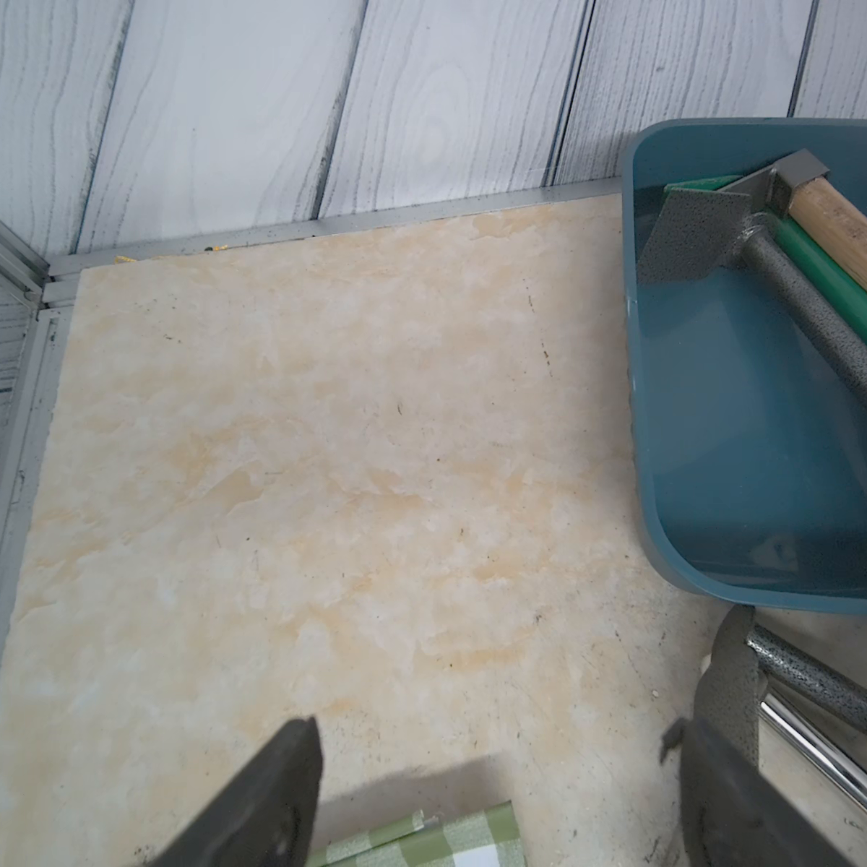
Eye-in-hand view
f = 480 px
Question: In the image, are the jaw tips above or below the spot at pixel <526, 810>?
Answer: Above.

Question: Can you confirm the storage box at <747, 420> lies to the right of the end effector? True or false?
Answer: True

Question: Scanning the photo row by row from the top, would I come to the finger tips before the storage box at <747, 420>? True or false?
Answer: False.

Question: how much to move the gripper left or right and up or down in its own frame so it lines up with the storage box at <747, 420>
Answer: Right by 19.6 centimetres, down by 4.9 centimetres.

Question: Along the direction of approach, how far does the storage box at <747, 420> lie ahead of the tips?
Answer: Approx. 26.9 centimetres.

